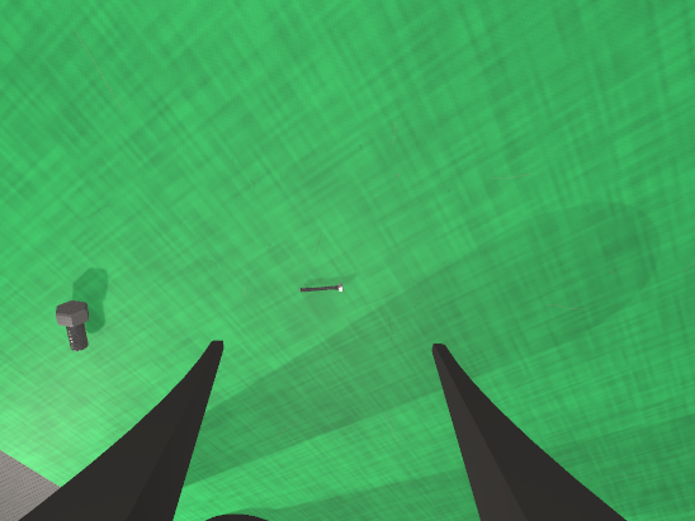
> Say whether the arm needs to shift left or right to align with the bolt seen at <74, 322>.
That's left.
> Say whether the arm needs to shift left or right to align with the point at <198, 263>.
That's left.
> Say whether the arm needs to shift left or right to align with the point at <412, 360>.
That's right.
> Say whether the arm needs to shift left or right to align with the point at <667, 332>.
That's right.
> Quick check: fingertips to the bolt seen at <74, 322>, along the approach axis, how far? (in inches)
2.1 inches or so.
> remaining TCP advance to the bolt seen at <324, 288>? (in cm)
Estimated 6.4 centimetres.
